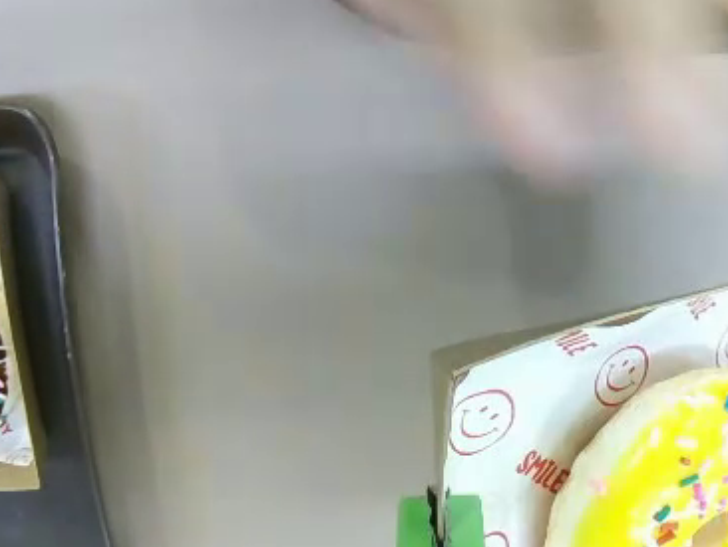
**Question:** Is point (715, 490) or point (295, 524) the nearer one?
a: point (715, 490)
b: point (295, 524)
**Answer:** a

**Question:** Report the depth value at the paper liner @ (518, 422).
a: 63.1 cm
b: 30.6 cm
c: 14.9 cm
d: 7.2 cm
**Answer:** c

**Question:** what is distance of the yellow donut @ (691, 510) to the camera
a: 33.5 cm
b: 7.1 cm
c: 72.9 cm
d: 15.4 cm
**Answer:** d

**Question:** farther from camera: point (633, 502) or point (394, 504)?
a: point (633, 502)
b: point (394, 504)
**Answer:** b

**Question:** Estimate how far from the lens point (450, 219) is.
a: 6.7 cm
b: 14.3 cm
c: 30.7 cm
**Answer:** c

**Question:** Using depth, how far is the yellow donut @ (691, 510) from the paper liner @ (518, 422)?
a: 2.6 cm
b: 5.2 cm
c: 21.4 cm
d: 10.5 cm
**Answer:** b

